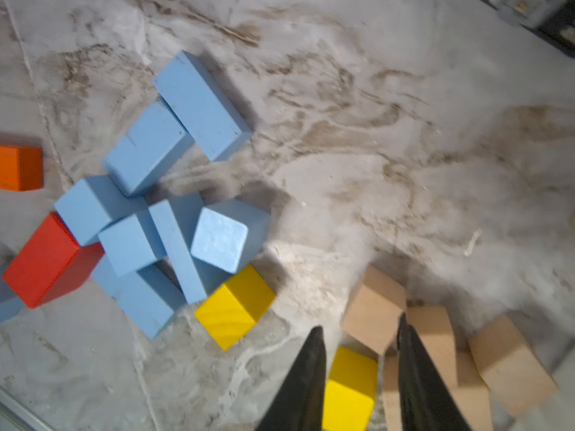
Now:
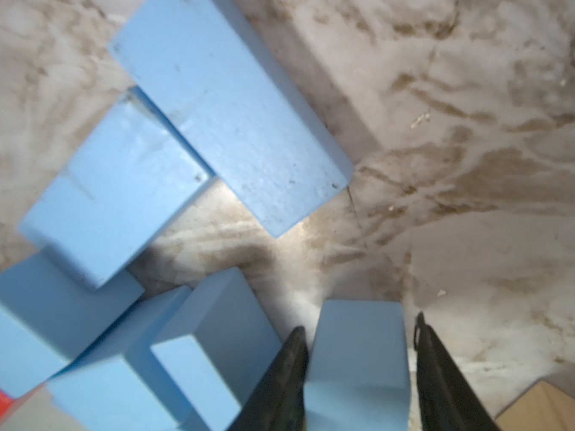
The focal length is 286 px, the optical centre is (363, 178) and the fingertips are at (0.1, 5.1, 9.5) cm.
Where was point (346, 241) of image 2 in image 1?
[252, 174]
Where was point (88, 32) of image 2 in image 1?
[146, 80]
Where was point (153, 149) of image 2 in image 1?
[164, 121]
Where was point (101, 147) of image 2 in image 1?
[143, 121]
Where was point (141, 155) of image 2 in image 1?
[158, 124]
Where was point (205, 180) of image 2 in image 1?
[184, 135]
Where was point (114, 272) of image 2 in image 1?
[137, 185]
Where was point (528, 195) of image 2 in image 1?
[337, 144]
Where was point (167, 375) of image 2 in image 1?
[155, 228]
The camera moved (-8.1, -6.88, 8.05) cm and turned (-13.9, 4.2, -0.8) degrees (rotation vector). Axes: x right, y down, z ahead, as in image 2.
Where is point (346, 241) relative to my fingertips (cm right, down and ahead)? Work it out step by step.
Match in image 1: (252, 174)
Lens distortion: small
Without the rotation = (252, 174) rotated by (13.9, -4.2, 0.8) degrees = (223, 100)
Disparity in y = 100 − 241 = -141 px
Pixels from centre = 100 − 178 = -78 px
Depth = (focal length × move down − pixels from centre × move ahead) ÷ disparity = (286 × (-6.88) − (-78) × 8.05) ÷ (-141) = (-1967.68 − (-627.9)) ÷ (-141) = -1339.78 ÷ (-141) = 9.5 cm
Right of the camera ≈ -0.6 cm
Down from the camera ≈ 1.9 cm
Offset = (right, down, depth) − fingertips = (-0.6, 1.9, 9.5) − (0.1, 5.1, 9.5) = (-0.7, -3.2, 0.0) cm
If I closed now, would that point be between the fingertips? no
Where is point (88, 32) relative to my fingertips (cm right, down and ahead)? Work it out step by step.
Match in image 1: (146, 80)
Lens distortion: small, but non-square pixels can throw off triangulation
Depth by eye ≈ 8.1 cm
Right of the camera ≈ -7.8 cm
Down from the camera ≈ -3.9 cm
Offset = (right, down, depth) − fingertips = (-7.8, -3.9, 8.1) − (0.1, 5.1, 9.5) = (-7.9, -9.0, -1.4) cm
If I closed now, would that point be between the fingertips? no
